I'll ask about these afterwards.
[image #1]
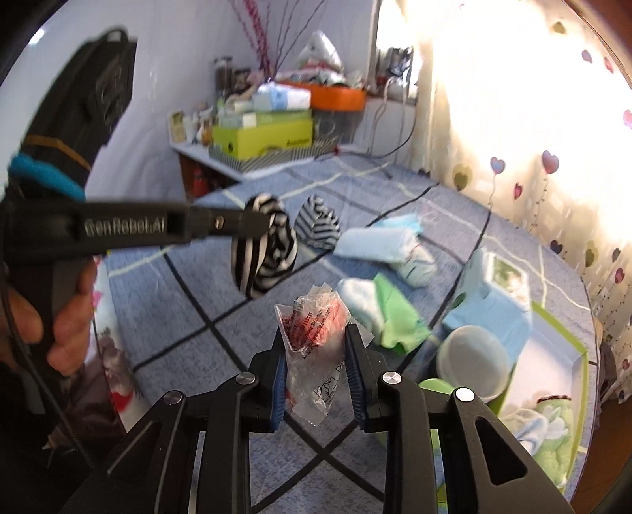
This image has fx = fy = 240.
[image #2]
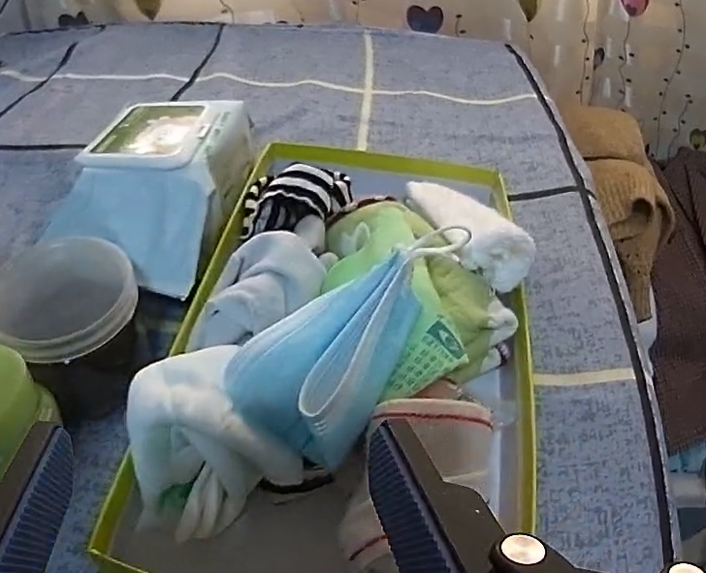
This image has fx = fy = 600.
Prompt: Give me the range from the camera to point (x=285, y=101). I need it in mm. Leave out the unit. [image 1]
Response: 529

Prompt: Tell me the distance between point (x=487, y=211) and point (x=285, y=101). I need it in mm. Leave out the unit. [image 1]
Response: 592

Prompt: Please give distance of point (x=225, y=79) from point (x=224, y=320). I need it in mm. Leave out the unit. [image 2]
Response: 348

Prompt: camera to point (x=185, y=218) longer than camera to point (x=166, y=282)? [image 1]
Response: nope

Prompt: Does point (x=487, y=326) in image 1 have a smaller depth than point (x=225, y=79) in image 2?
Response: yep

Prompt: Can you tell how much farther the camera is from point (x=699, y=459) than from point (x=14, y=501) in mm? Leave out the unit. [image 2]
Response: 552

